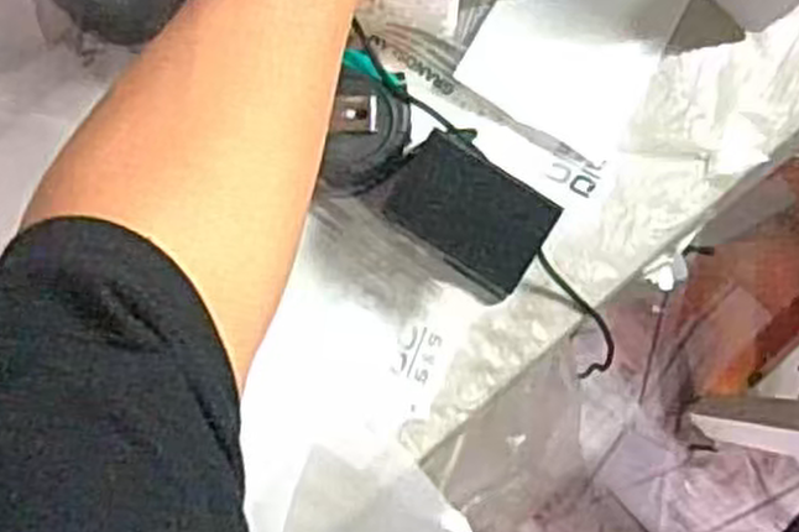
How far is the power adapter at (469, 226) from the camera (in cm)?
53.6
